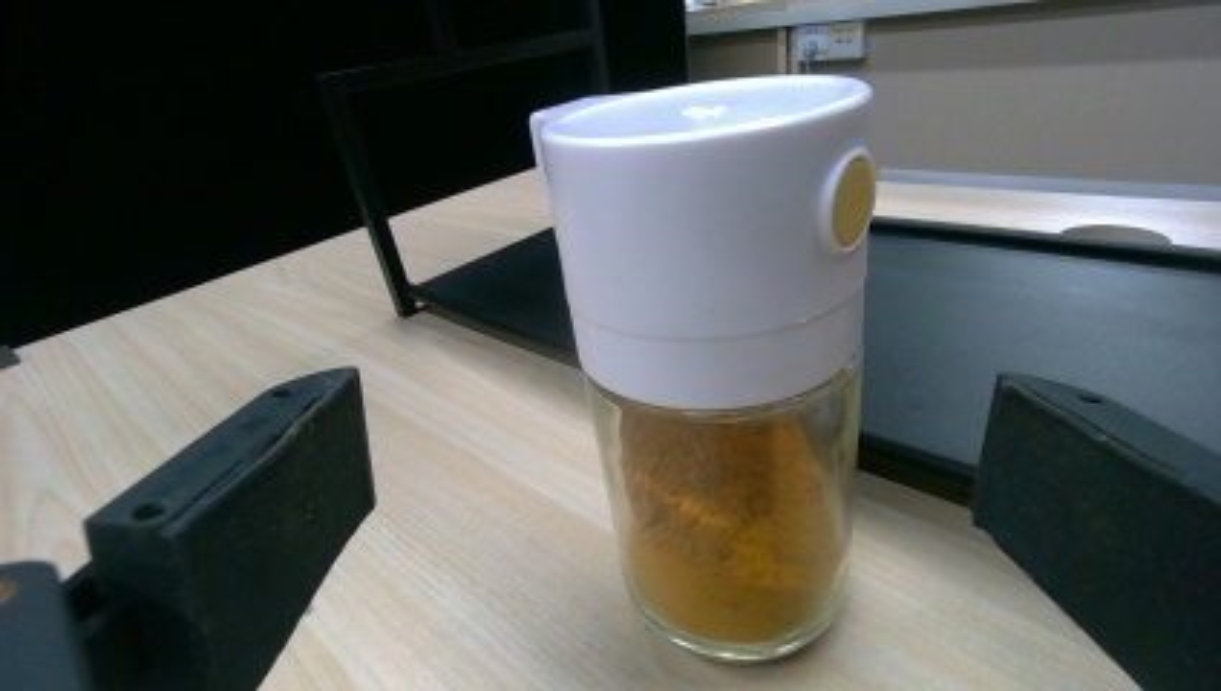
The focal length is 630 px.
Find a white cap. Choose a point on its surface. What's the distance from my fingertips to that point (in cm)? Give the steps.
Where the fingertips would meet: pixel (658, 394), depth ≈ 11.2 cm
White cap: pixel (709, 177), depth ≈ 9.4 cm
Forward = object depth − fingertip depth = 9.4 − 11.2 = -1.8 cm
Right of the fingertips ≈ 0.6 cm
Down from the fingertips ≈ -3.4 cm
Straight-line distance = √(forward² + right² + down²) = √((-1.8)² + 0.6² + (-3.4)²) = 3.9 cm
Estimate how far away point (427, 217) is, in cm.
56.5
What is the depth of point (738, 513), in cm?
12.7
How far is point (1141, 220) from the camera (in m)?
0.36
